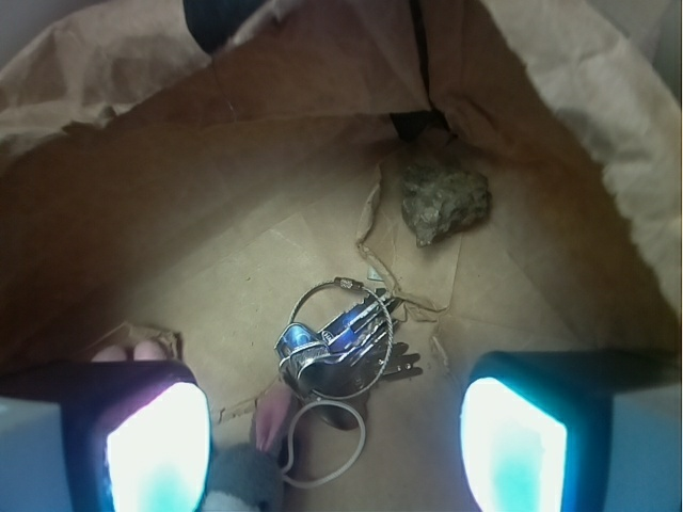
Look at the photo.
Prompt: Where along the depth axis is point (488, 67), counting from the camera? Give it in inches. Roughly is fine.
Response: About 3 inches from the camera.

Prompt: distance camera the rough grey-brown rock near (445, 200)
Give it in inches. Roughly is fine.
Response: Maybe 5 inches.

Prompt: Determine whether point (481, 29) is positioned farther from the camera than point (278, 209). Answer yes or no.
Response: no

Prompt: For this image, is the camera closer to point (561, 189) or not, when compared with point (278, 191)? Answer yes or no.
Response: yes

